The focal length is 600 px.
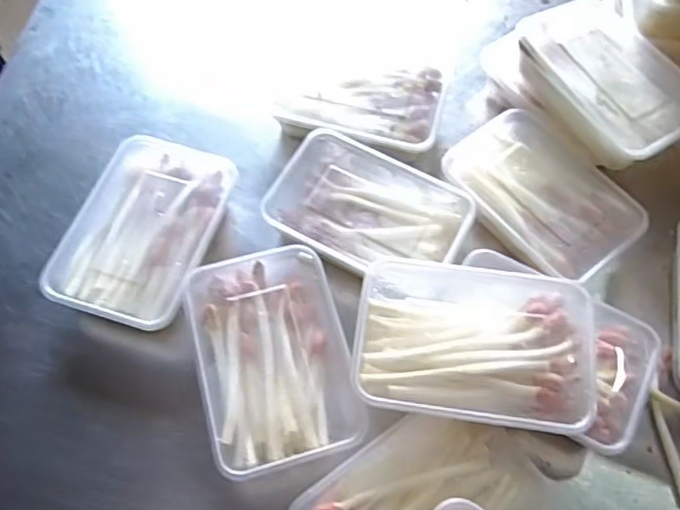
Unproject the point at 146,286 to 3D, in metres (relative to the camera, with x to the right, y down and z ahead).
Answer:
(-0.156, 0.025, 0.491)

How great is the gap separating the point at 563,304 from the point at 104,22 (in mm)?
539

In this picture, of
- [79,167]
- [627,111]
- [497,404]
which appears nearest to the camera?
[497,404]

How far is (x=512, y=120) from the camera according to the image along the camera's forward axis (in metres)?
0.562

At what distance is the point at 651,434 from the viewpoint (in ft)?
1.557

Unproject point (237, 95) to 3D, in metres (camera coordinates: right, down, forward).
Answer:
(-0.103, -0.162, 0.614)

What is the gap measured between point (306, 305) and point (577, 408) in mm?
215

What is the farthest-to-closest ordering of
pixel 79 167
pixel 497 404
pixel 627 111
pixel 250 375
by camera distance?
pixel 79 167, pixel 627 111, pixel 250 375, pixel 497 404

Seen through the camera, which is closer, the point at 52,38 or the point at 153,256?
the point at 153,256

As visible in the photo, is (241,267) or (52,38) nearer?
(241,267)

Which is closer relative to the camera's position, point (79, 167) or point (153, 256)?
point (153, 256)

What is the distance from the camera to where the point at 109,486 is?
0.454 metres

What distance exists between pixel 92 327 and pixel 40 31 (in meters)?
0.331

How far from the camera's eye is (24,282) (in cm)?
52.3

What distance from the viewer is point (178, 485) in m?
0.451

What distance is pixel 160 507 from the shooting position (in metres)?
0.445

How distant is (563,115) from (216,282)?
34.7 centimetres

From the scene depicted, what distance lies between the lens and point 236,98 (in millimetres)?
612

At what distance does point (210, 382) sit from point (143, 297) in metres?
0.093

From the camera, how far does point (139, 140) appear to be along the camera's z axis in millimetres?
542

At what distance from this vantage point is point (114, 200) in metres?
0.520

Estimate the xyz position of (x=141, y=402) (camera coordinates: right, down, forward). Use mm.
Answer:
(-157, 117, 483)

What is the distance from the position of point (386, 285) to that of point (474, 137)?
0.622 feet
